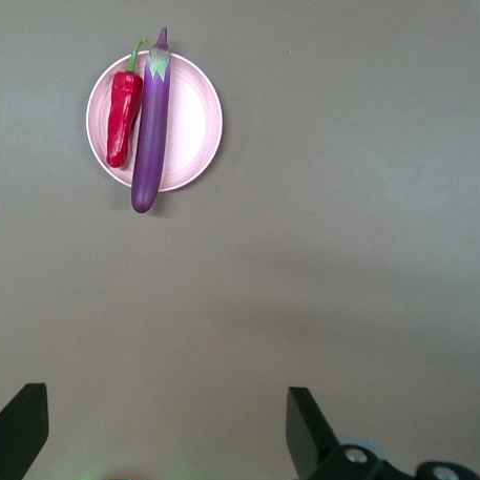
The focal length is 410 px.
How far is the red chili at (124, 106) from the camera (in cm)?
58.0
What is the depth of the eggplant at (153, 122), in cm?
56.6
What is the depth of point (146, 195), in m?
0.576
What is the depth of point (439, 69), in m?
0.603
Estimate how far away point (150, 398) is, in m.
0.695
